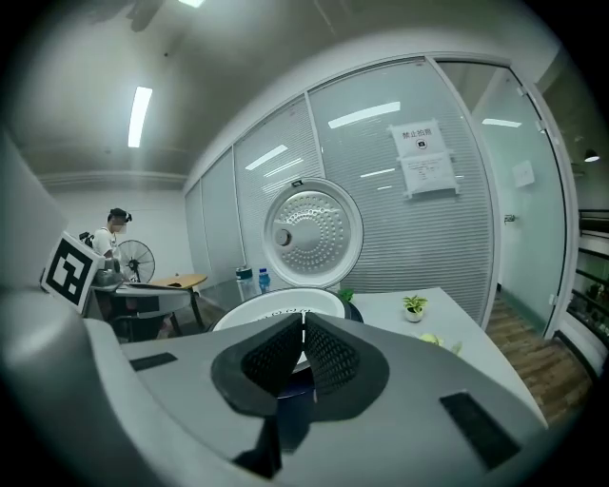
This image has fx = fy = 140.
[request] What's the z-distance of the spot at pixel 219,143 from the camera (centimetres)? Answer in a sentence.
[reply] The image puts the spot at pixel 219,143 at a depth of 168.9 cm.
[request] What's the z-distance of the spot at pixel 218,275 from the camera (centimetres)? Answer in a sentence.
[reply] The image puts the spot at pixel 218,275 at a depth of 208.9 cm.
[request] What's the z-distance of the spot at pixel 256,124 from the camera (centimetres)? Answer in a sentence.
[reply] The image puts the spot at pixel 256,124 at a depth of 126.6 cm.
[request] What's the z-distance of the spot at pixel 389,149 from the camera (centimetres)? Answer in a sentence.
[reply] The image puts the spot at pixel 389,149 at a depth of 74.0 cm.
